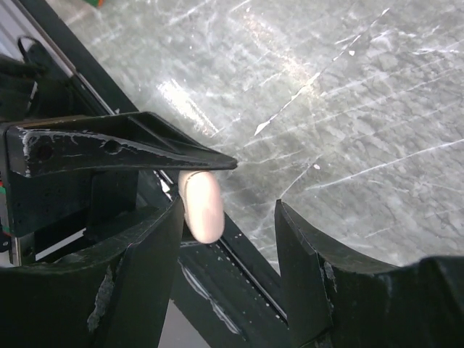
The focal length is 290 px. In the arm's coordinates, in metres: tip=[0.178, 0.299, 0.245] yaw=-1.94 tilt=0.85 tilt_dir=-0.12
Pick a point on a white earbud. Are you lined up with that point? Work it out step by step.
White earbud: at (199, 186)
Where the gripper would land if it went straight down: (283, 175)
Gap right in the image ≈ -0.028 m
Gap up in the image ≈ 0.008 m, after correcting for the viewing angle (in raw pixels, the point is below the landing spot)
Image right, in the arm's axes = (cos(yaw), sin(yaw)) = (cos(-1.94), sin(-1.94)) = (-0.361, -0.933)
Image up, in the arm's axes = (-sin(yaw), cos(yaw)) = (0.933, -0.361)
Move = gap right · image right + gap up · image up = -0.028 · (-0.361, -0.933) + 0.008 · (0.933, -0.361) = (0.018, 0.023) m
Goal = tip + move = (0.178, 0.299) + (0.018, 0.023) = (0.196, 0.322) m
Length of the move = √(0.018² + 0.023²) = 0.029 m
Lined up (within 0.02 m)? 0.029 ≥ 0.02, so no
